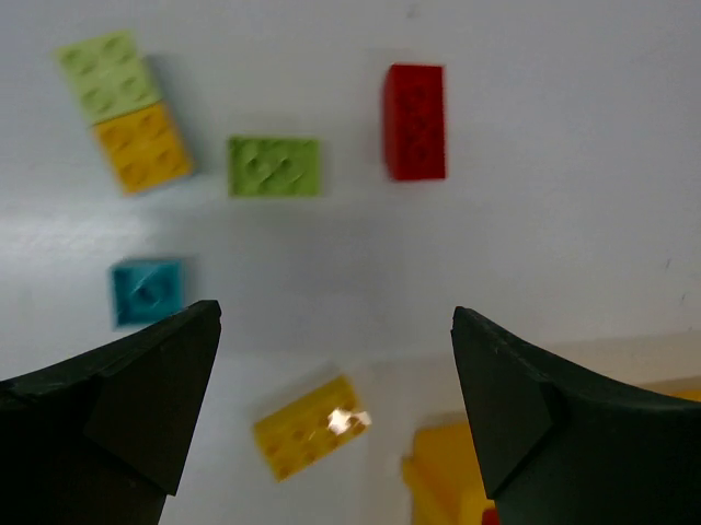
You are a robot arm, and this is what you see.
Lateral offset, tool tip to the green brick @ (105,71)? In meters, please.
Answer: Left 0.097 m
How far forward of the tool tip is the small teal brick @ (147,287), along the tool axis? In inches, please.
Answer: Approx. 1.6 in
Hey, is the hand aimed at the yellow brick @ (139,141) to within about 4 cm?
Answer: No
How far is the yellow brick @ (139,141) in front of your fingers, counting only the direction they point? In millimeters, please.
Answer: Approx. 77 mm
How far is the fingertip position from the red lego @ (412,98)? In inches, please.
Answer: Approx. 5.8 in
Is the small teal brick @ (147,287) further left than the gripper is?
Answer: Yes
